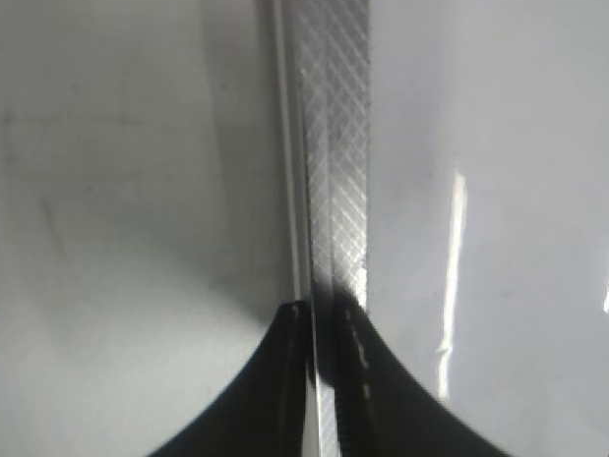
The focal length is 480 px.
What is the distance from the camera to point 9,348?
0.358 ft

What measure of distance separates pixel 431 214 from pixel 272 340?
0.189 ft

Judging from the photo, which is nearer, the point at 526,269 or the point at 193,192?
the point at 193,192

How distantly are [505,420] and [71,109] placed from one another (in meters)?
0.178

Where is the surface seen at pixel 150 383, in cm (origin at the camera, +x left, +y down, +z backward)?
(3.9, 3.9, -12.5)

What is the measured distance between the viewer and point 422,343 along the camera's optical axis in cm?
15.5

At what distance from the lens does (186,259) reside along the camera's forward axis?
110 mm

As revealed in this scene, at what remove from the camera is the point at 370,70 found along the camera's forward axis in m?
0.106

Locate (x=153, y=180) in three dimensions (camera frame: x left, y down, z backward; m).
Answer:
(0.031, -0.010, -0.100)

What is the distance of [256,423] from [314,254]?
0.160 ft

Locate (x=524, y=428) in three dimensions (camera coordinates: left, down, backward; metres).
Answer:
(-0.084, 0.077, -0.190)

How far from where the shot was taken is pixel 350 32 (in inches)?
3.93

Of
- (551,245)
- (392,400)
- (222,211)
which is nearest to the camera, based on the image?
(392,400)

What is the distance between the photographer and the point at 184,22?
0.089 m

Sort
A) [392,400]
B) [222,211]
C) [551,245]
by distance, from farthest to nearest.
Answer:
[551,245] > [222,211] > [392,400]

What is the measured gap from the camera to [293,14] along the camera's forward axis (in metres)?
0.094

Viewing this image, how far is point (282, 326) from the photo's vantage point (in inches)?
4.22

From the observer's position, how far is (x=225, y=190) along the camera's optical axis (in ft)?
0.346

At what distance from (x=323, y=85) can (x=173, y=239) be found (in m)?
0.046

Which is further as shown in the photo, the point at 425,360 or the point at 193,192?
the point at 425,360

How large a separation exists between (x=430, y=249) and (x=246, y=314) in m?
0.055

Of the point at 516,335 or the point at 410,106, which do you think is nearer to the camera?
the point at 410,106

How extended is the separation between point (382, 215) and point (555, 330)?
3.48 inches
